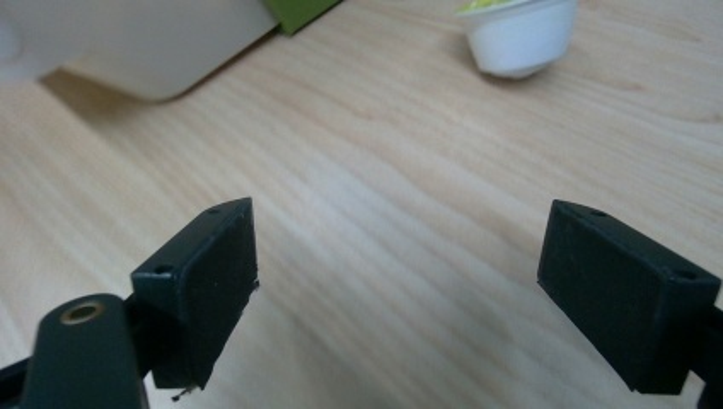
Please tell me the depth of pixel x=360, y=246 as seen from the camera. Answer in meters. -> 0.129 meters.
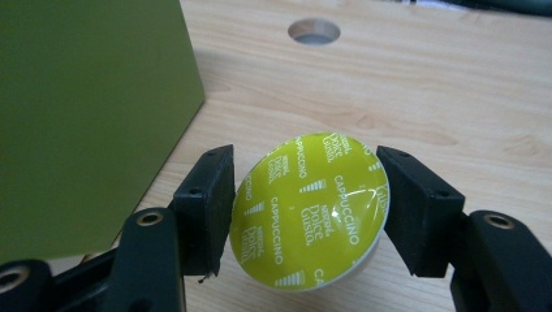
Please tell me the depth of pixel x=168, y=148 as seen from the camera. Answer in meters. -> 0.175 meters.
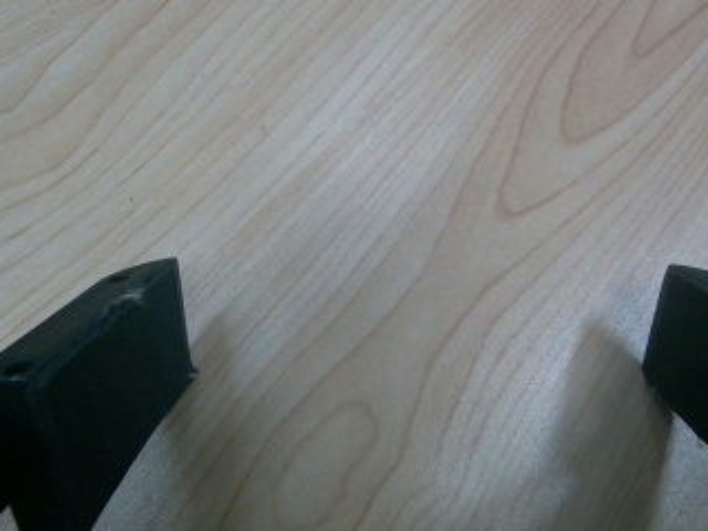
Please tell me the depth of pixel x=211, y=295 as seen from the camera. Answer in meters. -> 0.104 meters.
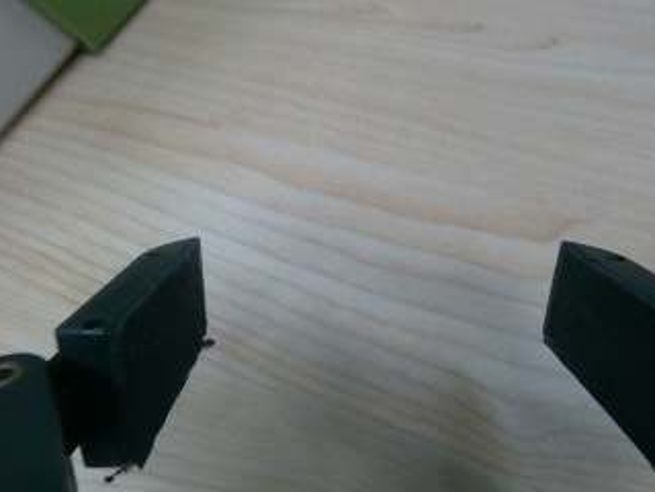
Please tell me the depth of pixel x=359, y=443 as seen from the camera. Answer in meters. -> 0.114 meters.
